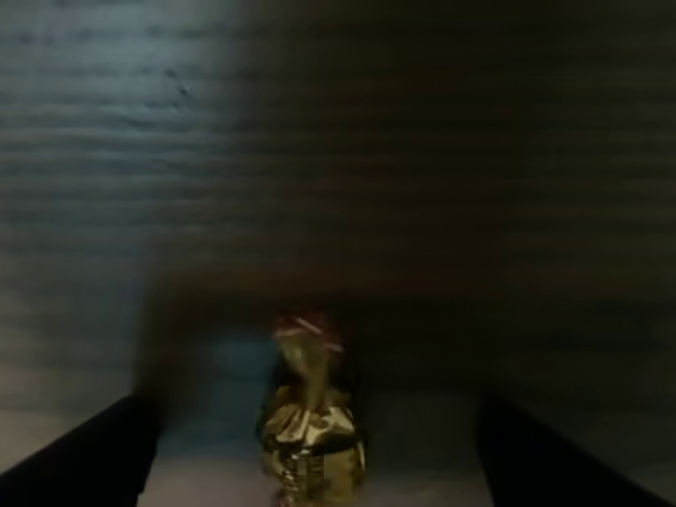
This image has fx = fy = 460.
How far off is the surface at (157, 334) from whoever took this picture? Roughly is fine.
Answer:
3 inches
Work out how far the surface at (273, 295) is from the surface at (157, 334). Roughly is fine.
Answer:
1 inch
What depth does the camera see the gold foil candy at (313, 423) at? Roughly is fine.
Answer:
3 inches
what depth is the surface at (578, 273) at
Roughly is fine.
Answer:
3 inches
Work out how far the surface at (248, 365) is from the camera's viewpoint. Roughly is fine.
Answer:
4 inches
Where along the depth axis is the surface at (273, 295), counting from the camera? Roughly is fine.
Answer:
3 inches
